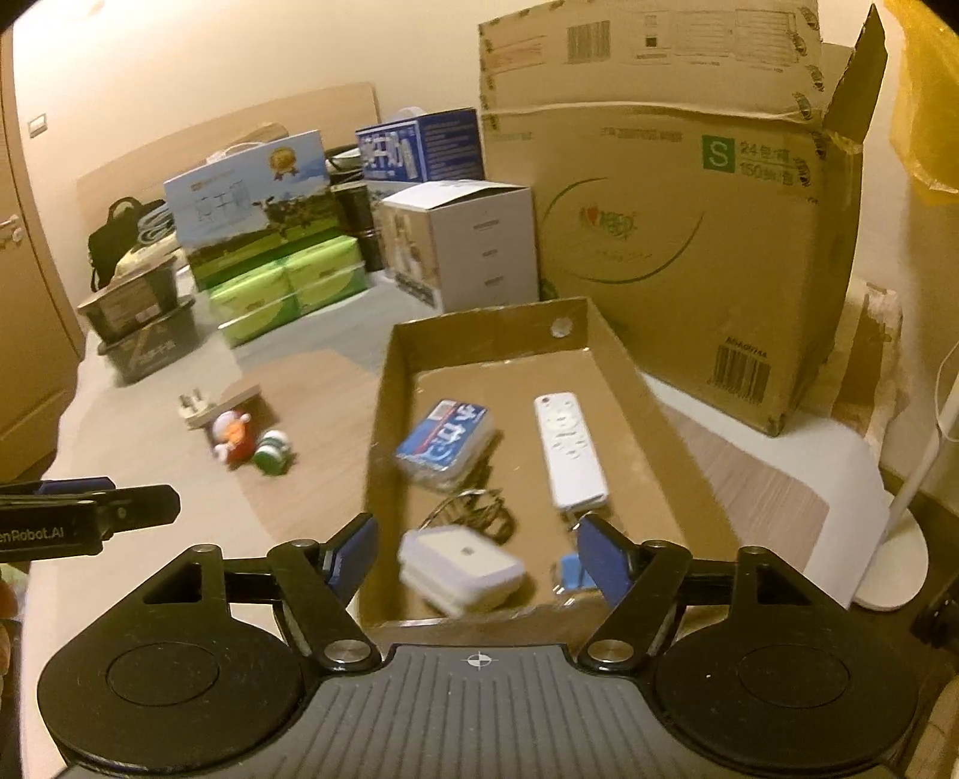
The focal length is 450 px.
[request] Please tell me how long the blue pack seen at column 444, row 441 is. (in inches) No need to be exact.
[reply] 3 inches
[request] What's the depth to the white rounded case seen at column 459, row 567? (in inches) No need to be exact.
[reply] 10 inches
[request] How far from the blue pack seen at column 444, row 441 is the white remote seen at column 570, row 450? (in inches) No need to be exact.
[reply] 4 inches
[request] Range to the white remote seen at column 570, row 450? (in inches) No need to be exact.
[reply] 14 inches
